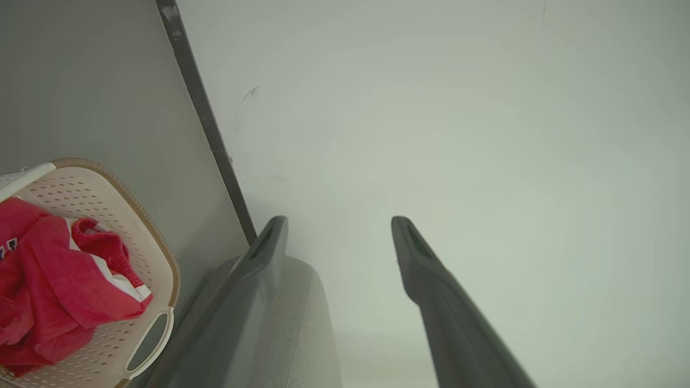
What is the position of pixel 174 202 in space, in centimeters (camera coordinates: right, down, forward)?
(-43.9, -0.6, 66.7)

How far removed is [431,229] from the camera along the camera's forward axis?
0.915 meters

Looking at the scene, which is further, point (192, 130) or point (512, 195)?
point (512, 195)

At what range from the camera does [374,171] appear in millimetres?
812

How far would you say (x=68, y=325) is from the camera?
334mm

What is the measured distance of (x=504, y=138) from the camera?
70.9cm

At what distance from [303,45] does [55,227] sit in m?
0.593

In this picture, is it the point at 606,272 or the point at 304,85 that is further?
the point at 606,272

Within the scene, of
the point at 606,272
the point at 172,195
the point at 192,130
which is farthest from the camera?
the point at 606,272

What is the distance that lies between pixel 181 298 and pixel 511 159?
98.4cm

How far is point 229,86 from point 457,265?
97.8 centimetres

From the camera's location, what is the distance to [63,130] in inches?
16.05

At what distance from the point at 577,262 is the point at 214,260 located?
1.281 meters

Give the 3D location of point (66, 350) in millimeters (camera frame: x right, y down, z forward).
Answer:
(-397, 206, 343)

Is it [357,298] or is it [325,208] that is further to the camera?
[357,298]

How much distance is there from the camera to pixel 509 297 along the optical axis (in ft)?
3.555

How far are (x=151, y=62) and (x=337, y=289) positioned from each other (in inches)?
39.53

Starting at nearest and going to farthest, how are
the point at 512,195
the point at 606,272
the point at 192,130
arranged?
the point at 192,130 < the point at 512,195 < the point at 606,272

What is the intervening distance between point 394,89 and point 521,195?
509 mm

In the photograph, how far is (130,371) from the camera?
36.1 cm

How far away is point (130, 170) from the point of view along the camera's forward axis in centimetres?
53.9

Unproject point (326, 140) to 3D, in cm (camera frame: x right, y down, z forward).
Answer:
(-5.4, -18.9, 77.1)

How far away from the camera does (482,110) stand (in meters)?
0.678
